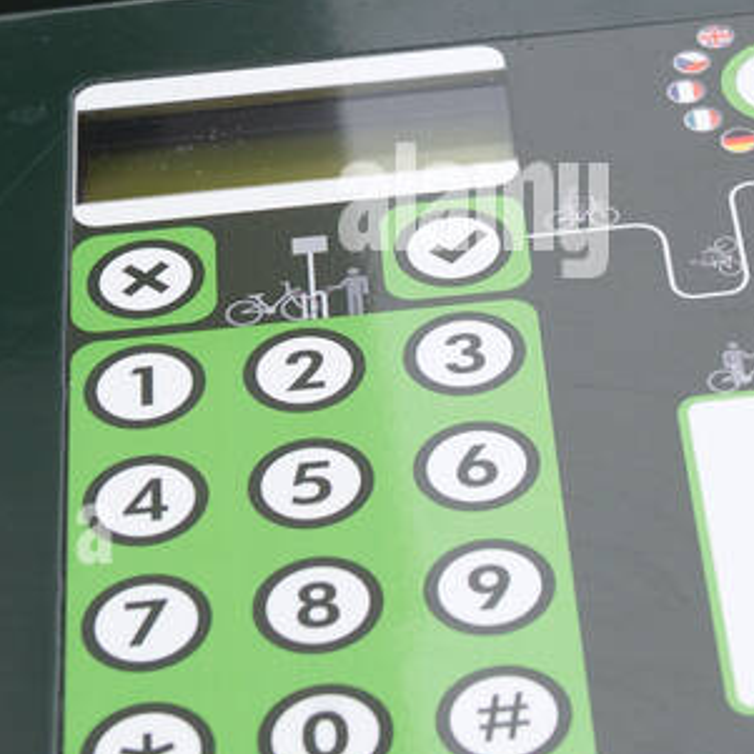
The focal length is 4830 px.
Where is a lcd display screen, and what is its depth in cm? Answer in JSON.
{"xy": [294, 141], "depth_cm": 101.5}
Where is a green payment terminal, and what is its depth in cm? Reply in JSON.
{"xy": [547, 587], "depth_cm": 95.2}
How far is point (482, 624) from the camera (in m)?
0.948
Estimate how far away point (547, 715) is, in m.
0.939
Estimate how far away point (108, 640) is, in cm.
95.0
